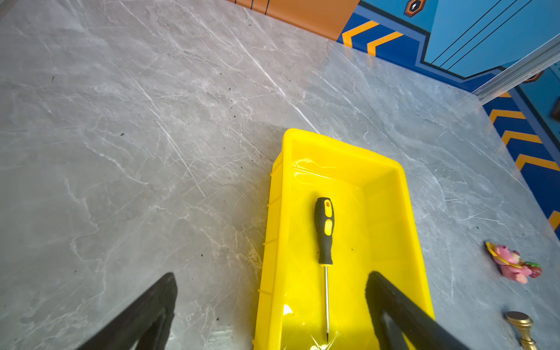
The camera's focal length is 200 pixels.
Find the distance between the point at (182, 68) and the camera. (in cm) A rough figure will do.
31 cm

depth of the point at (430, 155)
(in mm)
439 mm

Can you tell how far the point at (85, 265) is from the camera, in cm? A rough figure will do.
19 cm

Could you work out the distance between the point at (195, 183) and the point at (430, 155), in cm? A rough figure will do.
49 cm

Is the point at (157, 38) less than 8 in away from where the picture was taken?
No

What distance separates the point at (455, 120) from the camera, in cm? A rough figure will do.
54 cm

